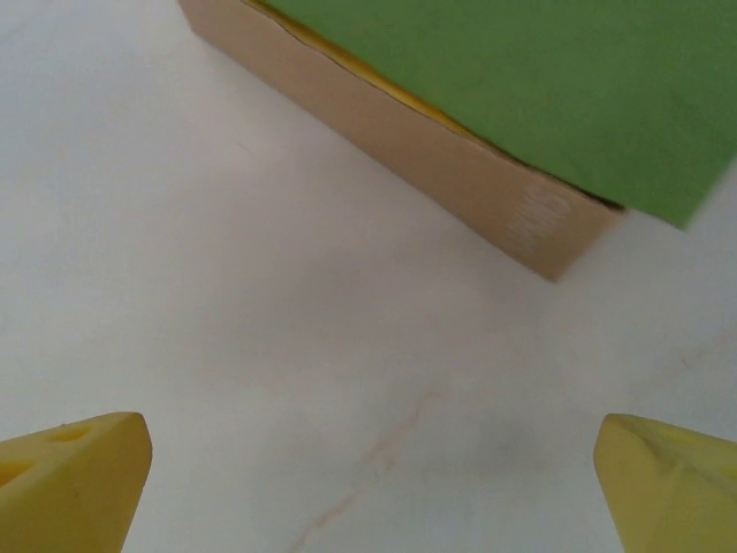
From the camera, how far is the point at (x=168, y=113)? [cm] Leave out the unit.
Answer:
20.4
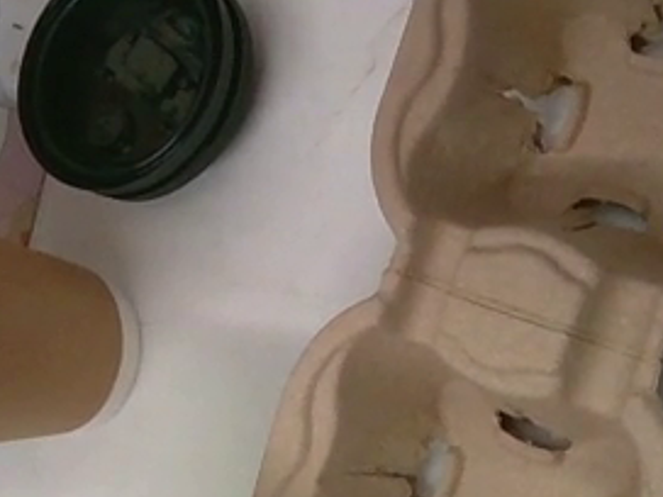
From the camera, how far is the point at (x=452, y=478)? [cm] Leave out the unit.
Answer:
26.9
